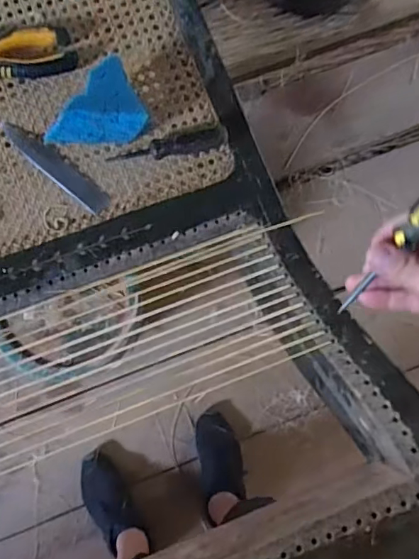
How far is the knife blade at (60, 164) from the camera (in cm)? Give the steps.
Edges: (3, 122), (106, 209)
Actual span ≈ 14.5 cm
Apparent span = √((106 − 3)² + (209 − 122)²) = 135 px
Focal length ≈ 500 px
Depth = focal length × actual span ÷ apparent span = 500 × 14.5 ÷ 135 = 53.7 cm
